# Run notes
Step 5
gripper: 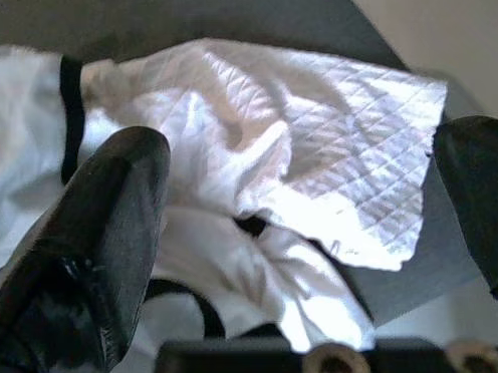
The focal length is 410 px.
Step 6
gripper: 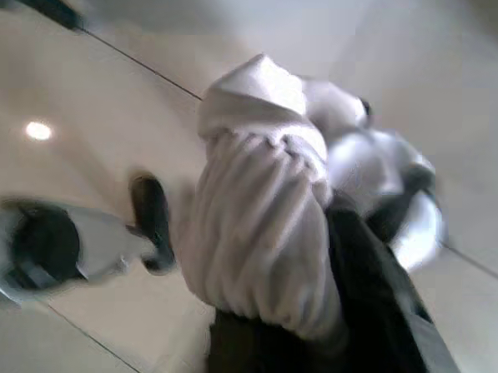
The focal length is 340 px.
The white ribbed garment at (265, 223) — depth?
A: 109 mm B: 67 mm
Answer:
B
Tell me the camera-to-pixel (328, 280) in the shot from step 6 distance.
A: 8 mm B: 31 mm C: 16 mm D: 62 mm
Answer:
D
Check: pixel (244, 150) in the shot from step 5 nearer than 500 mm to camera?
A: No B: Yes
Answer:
B
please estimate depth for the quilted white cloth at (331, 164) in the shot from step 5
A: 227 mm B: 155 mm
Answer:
A
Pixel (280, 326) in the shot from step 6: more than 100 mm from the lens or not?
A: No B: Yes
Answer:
A
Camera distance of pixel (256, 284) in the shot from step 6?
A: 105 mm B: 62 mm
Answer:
B
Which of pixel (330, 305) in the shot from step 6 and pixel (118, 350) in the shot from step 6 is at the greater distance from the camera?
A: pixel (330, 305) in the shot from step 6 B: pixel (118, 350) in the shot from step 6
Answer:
B
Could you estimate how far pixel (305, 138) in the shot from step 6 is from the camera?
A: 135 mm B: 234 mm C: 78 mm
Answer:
C
